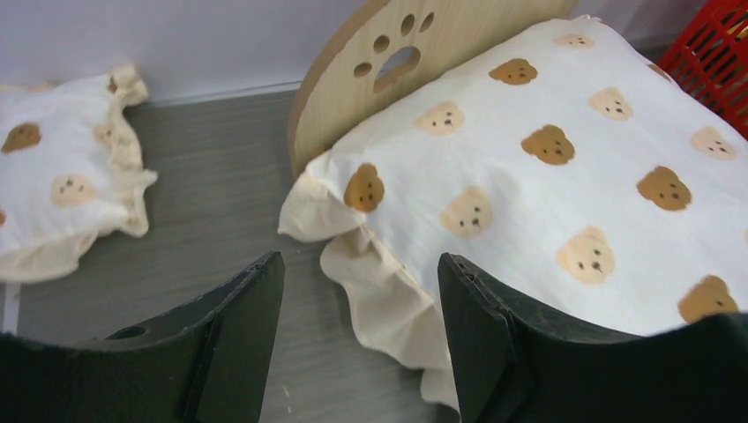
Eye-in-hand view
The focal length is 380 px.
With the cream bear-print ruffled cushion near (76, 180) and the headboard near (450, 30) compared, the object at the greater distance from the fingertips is the cream bear-print ruffled cushion.
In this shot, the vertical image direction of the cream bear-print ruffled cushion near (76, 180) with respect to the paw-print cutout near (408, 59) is down.
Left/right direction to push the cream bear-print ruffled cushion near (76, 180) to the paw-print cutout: right.
